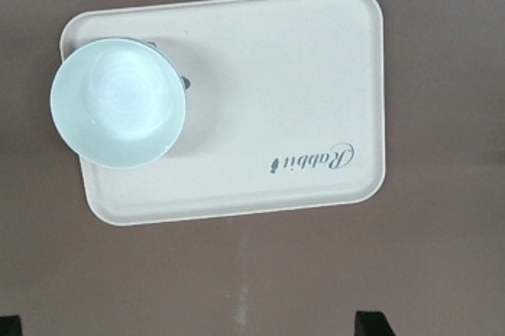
The range from the camera to the white bowl at <117, 90> is 534 mm.
For the white bowl at <117, 90>, the width is 118 mm.
